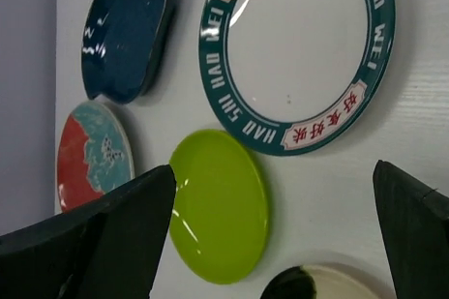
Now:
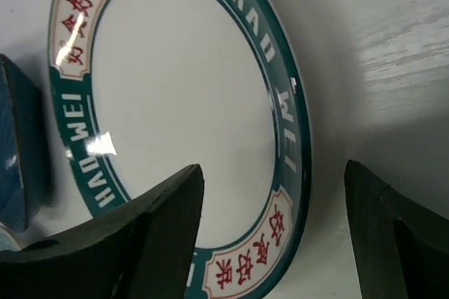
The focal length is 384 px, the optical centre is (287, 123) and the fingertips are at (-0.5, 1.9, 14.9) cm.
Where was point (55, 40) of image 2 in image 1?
out of view
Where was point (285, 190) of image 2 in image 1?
[363, 81]
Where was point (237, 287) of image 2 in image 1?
[309, 140]
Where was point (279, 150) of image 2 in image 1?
[364, 60]
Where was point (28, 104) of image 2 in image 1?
[168, 13]
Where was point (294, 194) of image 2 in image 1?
[371, 79]
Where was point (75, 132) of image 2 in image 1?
[211, 35]
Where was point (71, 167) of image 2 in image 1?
[198, 59]
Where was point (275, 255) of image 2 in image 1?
[346, 115]
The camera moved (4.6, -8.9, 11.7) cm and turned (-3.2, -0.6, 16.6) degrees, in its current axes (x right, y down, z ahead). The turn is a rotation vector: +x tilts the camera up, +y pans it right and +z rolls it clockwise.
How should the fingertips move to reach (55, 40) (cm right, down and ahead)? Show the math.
Match in image 1: out of view, so can't triangulate
Estimated depth ≈ 23.7 cm
Right of the camera ≈ -14.5 cm
Down from the camera ≈ -5.2 cm
Offset = (right, down, depth) - fingertips = (-14.5, -5.2, 23.7) - (-0.5, 1.9, 14.9) = (-14.0, -7.1, 8.8) cm
Is that point where the fingertips would close? no
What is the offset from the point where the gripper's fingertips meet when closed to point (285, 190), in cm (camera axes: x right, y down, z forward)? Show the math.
Match in image 1: (363, 81)
Lens distortion: small
Without the rotation = (363, 81) rotated by (3.2, 0.6, -16.6) degrees = (349, 38)
Parallax in y = 38 - 190 = -152 px
Pixels from centre = 38 - 123 = -85 px
Depth = (focal length * move down - pixels from centre * move ahead) / parallax = (384 * (-8.9) - (-85) * 11.7) / (-152) = (-3417.6 - (-994.5)) / (-152) = -2423.1 / (-152) = 15.9 cm
Right of the camera = (x - centre x) * depth / focal length = (285 - 287) * 15.9 / 384 = -0.1 cm
Down from the camera = (y - centre y) * depth / focal length = (190 - 123) * 15.9 / 384 = 2.8 cm
Offset = (right, down, depth) - fingertips = (-0.1, 2.8, 15.9) - (-0.5, 1.9, 14.9) = (0.4, 0.9, 1.0) cm
Is that point where the fingertips would close? maybe
